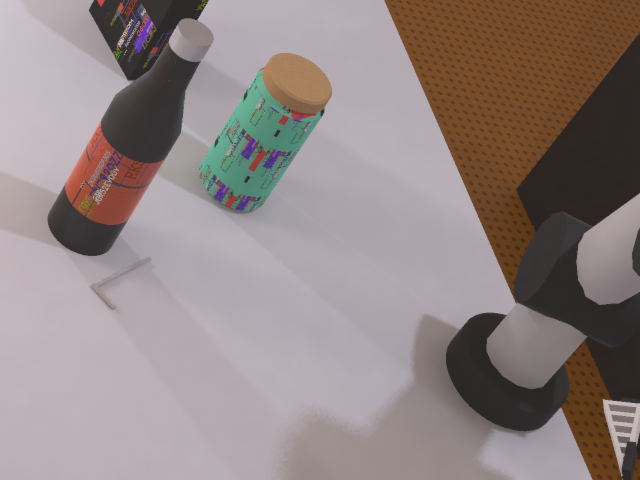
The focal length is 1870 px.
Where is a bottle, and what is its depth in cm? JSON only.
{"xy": [128, 147], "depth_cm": 146.8}
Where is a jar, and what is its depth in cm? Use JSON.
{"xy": [265, 132], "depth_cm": 161.2}
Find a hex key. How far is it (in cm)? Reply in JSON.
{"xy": [114, 277], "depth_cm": 154.2}
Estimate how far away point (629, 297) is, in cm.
156.4
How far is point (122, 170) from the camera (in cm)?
148.4
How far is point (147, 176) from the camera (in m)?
1.497
